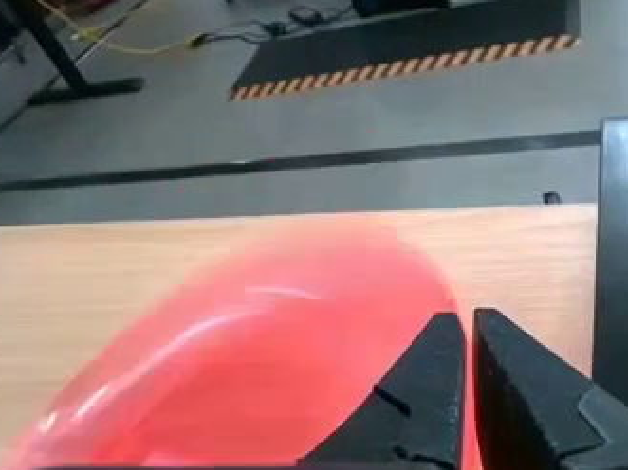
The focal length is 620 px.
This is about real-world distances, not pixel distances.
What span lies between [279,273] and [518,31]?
7.434 ft

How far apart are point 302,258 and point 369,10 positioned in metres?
2.779

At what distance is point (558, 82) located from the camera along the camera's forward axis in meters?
1.895

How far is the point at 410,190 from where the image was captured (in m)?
1.796

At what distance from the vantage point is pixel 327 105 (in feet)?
7.657

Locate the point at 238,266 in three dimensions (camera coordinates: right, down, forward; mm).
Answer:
(-28, 12, 241)

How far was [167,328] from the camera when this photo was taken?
0.221 m

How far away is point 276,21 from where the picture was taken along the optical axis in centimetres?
308.7

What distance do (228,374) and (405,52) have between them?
2.377m

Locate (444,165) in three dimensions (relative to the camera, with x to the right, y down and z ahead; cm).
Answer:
(39.6, -20.8, 181.6)

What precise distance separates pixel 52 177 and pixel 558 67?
6.703 ft

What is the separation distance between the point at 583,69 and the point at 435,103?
0.498 m

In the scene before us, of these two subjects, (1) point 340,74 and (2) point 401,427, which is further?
(1) point 340,74

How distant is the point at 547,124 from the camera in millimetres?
1768

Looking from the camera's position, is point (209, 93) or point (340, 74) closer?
point (340, 74)

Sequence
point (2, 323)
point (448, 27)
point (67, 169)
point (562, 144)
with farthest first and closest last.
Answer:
point (67, 169) > point (448, 27) > point (562, 144) > point (2, 323)

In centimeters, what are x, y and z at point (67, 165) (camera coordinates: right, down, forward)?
(-100.7, -28.8, 273.7)

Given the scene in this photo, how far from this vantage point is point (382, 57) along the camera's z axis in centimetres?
243.9

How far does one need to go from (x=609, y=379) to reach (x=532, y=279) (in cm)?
4.5

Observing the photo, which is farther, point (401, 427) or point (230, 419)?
point (230, 419)

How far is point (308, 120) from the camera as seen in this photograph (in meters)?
2.305

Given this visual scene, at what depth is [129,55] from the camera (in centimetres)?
345.9

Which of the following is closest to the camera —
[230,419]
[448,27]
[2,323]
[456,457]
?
[456,457]
